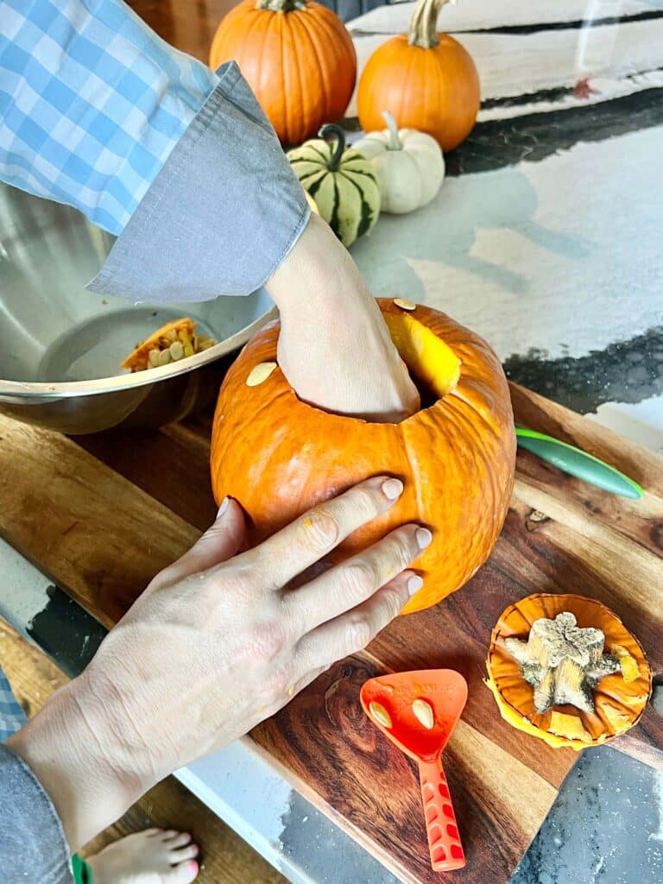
In the real world, how wide is the teal handled tool @ (x=578, y=464), in cm? Roughly is fine. Write numbers in words. two centimetres
What size is the red plastic scoop @ (x=425, y=741) along its longest edge, in cm? Roughly is fine. Write numbers in words. thirteen centimetres
Work out how far the teal handled tool @ (x=578, y=464) is from the red plastic scoop @ (x=425, y=741). [cm] Roughly is fine. Write numbers in words. twenty-five centimetres
